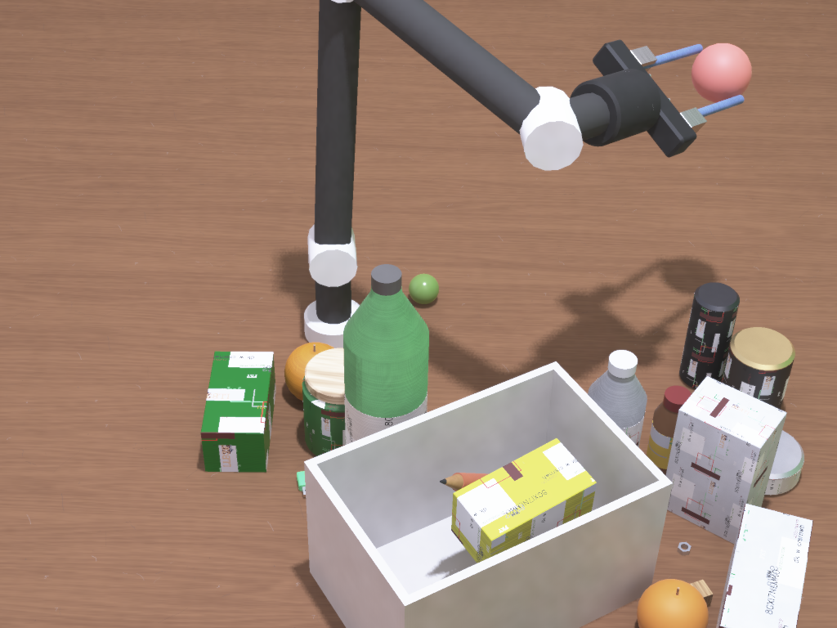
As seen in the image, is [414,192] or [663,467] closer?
[663,467]

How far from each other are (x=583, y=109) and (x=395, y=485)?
431 millimetres

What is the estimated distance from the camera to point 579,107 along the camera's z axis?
4.413ft

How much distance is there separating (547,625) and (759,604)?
209mm

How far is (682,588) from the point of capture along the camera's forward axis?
136.0 centimetres

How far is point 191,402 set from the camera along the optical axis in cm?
163.9

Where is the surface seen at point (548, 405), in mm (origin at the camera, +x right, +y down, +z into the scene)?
(141, 100, 1479)

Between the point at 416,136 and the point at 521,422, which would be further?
the point at 416,136

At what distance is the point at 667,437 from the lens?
1.518 m

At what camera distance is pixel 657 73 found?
2.246m

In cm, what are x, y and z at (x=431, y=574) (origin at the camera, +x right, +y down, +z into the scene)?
(1.4, 27.6, 144.5)

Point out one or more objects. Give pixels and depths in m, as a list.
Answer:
- can (709, 333): 1.608 m
- ball (423, 289): 1.759 m

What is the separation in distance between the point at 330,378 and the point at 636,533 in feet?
1.265

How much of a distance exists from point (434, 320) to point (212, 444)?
37.2cm

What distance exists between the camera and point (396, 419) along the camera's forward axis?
141.0 cm

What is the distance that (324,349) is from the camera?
1615mm

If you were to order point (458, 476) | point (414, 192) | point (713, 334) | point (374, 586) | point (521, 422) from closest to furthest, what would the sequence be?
1. point (374, 586)
2. point (458, 476)
3. point (521, 422)
4. point (713, 334)
5. point (414, 192)

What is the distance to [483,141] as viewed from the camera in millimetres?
2083
